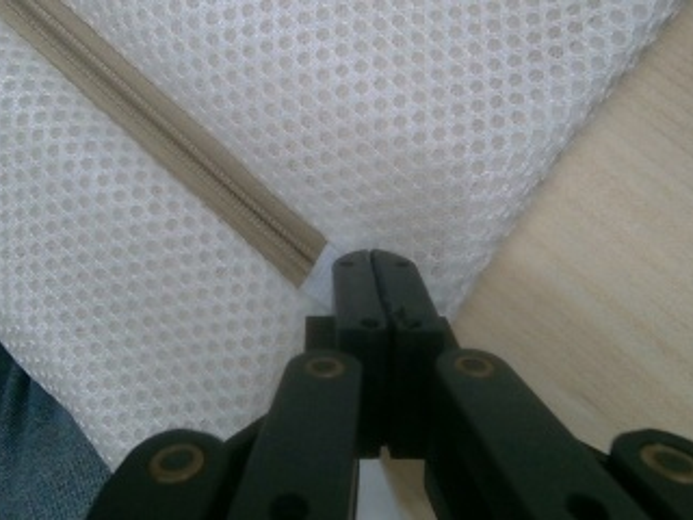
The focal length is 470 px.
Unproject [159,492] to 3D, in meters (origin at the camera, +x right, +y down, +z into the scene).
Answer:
(-0.019, 0.024, 0.048)

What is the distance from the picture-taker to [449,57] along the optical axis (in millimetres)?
105

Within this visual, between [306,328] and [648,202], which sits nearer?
[306,328]

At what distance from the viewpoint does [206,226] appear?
4.48 inches

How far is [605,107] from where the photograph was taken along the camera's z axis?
105 mm

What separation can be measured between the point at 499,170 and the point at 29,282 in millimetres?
121

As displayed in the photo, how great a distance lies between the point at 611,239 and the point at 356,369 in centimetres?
7.3

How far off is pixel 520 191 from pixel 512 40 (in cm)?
3.4

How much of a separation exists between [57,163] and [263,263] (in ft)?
0.193

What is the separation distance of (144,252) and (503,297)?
82mm

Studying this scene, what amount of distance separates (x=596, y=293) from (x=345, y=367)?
70mm

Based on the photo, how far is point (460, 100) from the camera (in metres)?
0.106

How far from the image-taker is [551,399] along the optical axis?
10.9 centimetres

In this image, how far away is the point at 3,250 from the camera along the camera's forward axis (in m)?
0.121

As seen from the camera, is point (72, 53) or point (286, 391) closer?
point (286, 391)

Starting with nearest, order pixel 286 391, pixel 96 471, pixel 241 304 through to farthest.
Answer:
1. pixel 286 391
2. pixel 241 304
3. pixel 96 471

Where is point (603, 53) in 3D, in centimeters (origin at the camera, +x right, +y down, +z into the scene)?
(5.4, -4.4, 10.2)

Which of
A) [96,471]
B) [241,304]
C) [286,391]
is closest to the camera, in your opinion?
[286,391]

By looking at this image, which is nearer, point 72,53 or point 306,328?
point 306,328

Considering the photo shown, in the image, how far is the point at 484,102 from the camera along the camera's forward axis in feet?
0.347

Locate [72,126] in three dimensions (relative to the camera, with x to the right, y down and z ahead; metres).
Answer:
(-0.070, -0.034, 0.116)

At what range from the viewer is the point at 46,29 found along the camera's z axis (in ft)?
0.397

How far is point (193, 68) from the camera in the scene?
0.114 m
